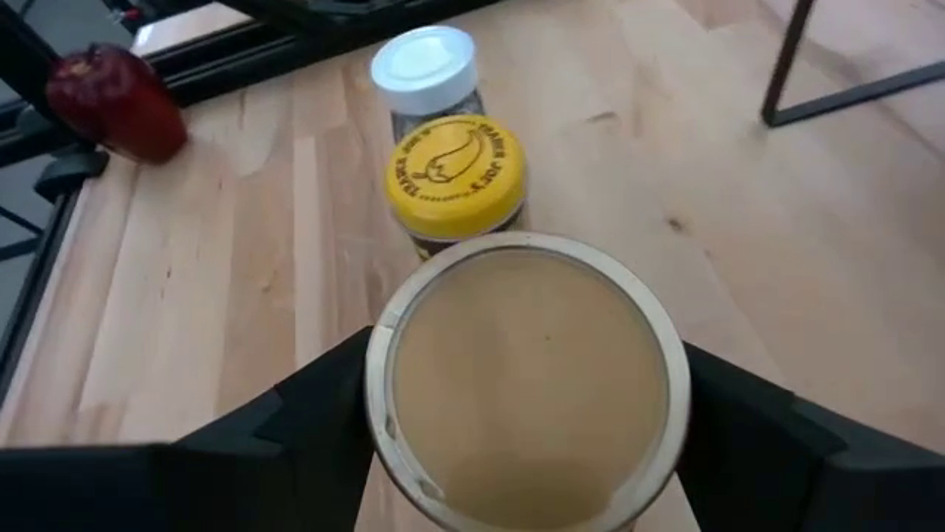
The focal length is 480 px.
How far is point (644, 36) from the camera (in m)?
0.35
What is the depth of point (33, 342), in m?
0.30
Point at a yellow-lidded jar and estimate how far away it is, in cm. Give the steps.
Location: (454, 179)
Edges: (391, 203), (523, 155)
Size in pixels = √((523 - 391)² + (203 - 155)²) = 140 px
Actual size ≈ 4.7 cm
Depth = focal length × actual size / size in pixels = 480 × 4.7 / 140 = 16.1 cm
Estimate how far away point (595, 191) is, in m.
0.28
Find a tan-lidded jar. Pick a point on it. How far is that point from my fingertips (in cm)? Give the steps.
Where the fingertips would meet: at (521, 350), depth ≈ 10.9 cm
Tan-lidded jar: at (526, 374), depth ≈ 8.6 cm
Ahead = object depth - fingertip depth = 8.6 - 10.9 = -2.3 cm
Right of the fingertips ≈ -0.1 cm
Down from the fingertips ≈ 0.0 cm
Straight-line distance = √(ahead² + right² + down²) = √((-2.3)² + (-0.1)² + 0.0²) = 2.3 cm
